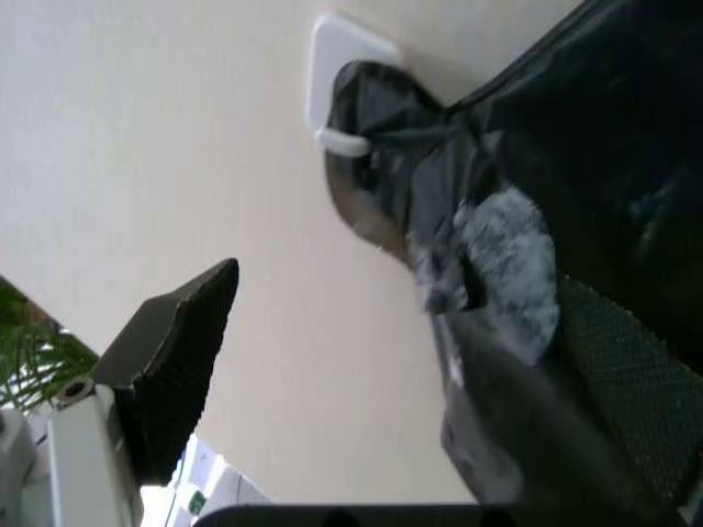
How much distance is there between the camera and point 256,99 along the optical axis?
0.734 ft

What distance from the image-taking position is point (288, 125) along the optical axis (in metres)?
0.222

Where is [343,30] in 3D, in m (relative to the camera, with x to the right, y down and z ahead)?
(-0.003, -0.088, 0.178)

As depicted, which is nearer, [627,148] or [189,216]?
[627,148]

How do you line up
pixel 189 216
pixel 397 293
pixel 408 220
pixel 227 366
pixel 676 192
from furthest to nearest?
1. pixel 227 366
2. pixel 189 216
3. pixel 397 293
4. pixel 408 220
5. pixel 676 192

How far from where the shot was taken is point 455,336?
0.159 meters

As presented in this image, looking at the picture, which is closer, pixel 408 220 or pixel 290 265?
pixel 408 220

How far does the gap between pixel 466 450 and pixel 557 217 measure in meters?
0.106

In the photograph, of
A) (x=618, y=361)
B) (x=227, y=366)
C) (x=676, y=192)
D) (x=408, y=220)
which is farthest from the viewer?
(x=227, y=366)

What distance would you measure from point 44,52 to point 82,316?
40.0 cm

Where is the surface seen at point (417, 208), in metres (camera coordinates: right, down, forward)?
(0.028, -0.018, 0.146)

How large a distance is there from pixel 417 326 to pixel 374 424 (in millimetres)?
123

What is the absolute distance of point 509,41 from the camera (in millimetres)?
151

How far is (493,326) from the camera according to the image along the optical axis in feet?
0.451

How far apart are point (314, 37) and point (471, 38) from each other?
0.079m

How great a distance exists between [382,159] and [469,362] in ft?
0.253

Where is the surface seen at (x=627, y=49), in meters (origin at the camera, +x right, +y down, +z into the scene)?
(0.085, -0.050, 0.109)

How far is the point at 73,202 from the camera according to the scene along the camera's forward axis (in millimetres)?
415

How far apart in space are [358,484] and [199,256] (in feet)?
0.870

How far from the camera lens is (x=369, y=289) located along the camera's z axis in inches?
10.10

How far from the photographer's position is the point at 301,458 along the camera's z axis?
18.07 inches

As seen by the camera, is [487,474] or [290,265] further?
[290,265]

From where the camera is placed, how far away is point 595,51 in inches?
4.43
